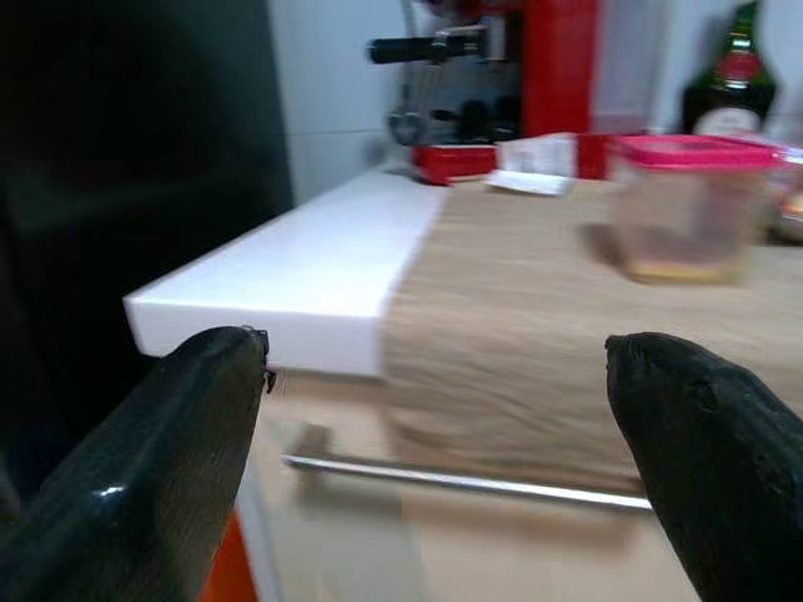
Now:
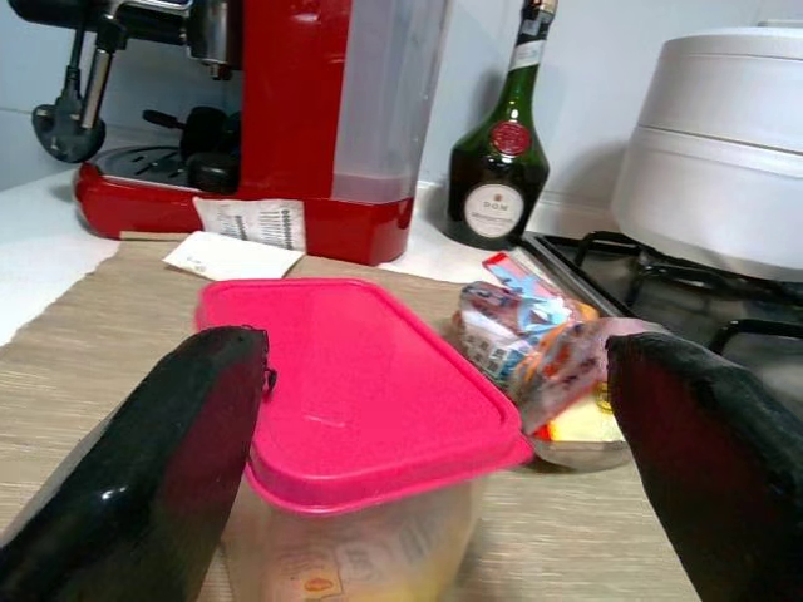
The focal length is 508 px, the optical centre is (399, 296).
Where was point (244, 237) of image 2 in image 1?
[528, 171]
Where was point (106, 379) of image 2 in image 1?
[492, 226]
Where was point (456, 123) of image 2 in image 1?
[680, 69]
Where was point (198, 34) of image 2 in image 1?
[486, 43]
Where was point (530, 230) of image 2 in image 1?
hidden
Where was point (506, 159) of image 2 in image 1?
[735, 85]
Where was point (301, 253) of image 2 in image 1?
[568, 178]
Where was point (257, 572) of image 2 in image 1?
[622, 255]
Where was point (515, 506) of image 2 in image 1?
[767, 255]
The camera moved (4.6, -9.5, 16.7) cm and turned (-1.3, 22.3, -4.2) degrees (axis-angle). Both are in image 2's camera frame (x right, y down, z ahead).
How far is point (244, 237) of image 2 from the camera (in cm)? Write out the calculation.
In image 1: (528, 171)
Lens distortion: small
Corrected for the turn = (528, 171) rotated by (1.3, -22.3, 4.2) degrees = (337, 164)
Shift in x = 337 - 244 = 93 px
Pixels from centre = 337 - 399 = -62 px
Depth = (focal length × move right - pixels from centre × move ahead) / shift = (508 × 4.6 - (-62) × 16.7) / 93 = (2336.8 - (-1035.4)) / 93 = 3372.2 / 93 = 36.3 cm
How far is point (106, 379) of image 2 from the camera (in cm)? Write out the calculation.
In image 1: (492, 226)
Lens distortion: small
Corrected for the turn = (492, 226) rotated by (1.3, -22.3, 4.2) degrees = (297, 214)
Shift in x = 297 - 106 = 191 px
Pixels from centre = 297 - 399 = -102 px
Depth = (focal length × move right - pixels from centre × move ahead) / shift = (508 × 4.6 - (-102) × 16.7) / 191 = (2336.8 - (-1703.4)) / 191 = 4040.2 / 191 = 21.2 cm
